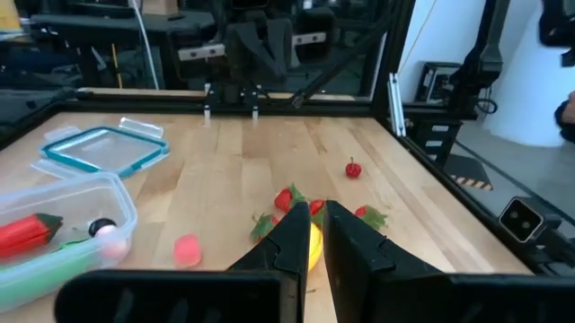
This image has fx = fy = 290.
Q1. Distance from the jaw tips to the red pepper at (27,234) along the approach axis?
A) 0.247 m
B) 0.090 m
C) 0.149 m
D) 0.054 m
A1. C

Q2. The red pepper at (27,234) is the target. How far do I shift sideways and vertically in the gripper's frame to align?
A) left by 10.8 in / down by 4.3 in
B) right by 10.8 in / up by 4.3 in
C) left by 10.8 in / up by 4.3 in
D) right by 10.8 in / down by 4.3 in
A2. A

